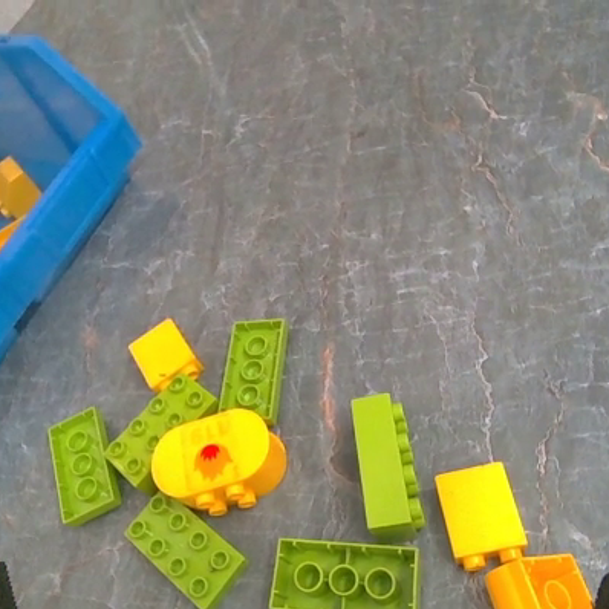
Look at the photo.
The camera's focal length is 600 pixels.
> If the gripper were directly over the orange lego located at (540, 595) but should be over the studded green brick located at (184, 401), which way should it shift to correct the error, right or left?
Left.
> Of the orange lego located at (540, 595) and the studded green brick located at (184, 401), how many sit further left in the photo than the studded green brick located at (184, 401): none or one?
None.
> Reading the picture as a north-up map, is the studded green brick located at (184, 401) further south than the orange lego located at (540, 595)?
No.
